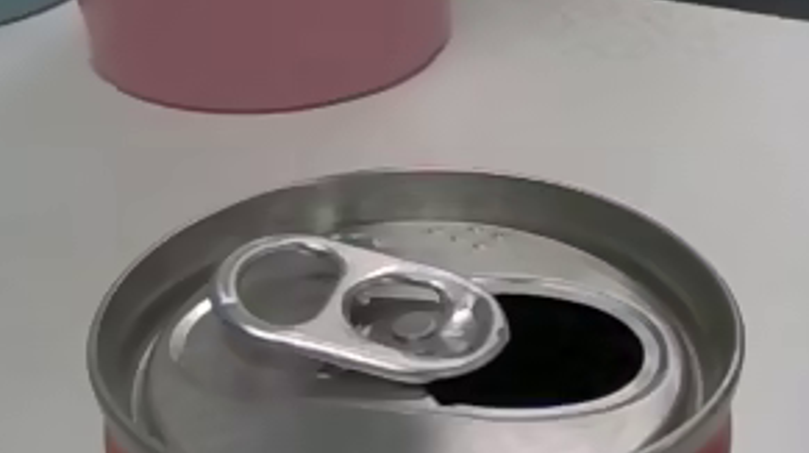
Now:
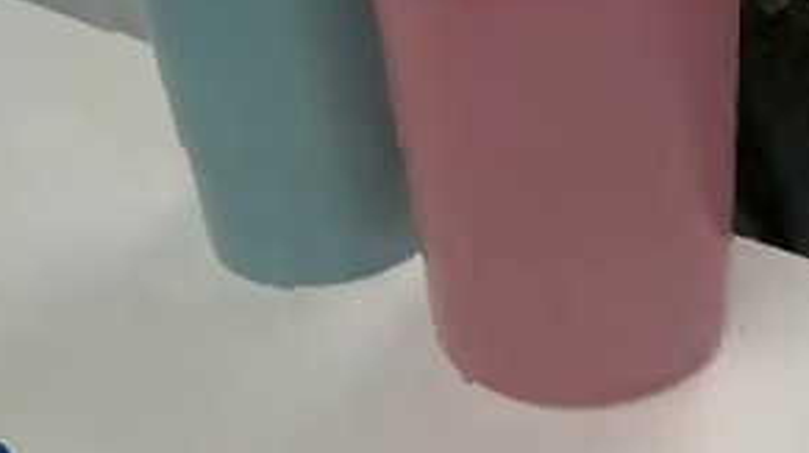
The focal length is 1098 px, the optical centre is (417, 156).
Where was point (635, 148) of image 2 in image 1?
out of view
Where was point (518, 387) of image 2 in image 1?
[208, 91]
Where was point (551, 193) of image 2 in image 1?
out of view
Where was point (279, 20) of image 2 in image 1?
out of view
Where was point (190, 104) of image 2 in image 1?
out of view
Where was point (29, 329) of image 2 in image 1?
out of view
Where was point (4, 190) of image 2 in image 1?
out of view
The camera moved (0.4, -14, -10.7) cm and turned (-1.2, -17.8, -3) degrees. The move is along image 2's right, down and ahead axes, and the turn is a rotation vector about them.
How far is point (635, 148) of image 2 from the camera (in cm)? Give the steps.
Same point in image 1: out of view, so can't triangulate
Depth ≈ 42.9 cm
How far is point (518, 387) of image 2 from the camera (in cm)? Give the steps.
Same point in image 1: (208, 91)
Lens distortion: small
With the camera's turn undone = (208, 91) rotated by (1.2, 17.8, 3) degrees = (556, 67)
Disparity in y = 67 - 387 = -320 px
Pixels from centre = 67 - 156 = -89 px
Depth = (focal length · move down - pixels from centre · move ahead) / disparity = (1098 · (-14) - (-89) · (-10.7)) / (-320) = (-15372 - 952.3) / (-320) = -16324.3 / (-320) = 51.0 cm
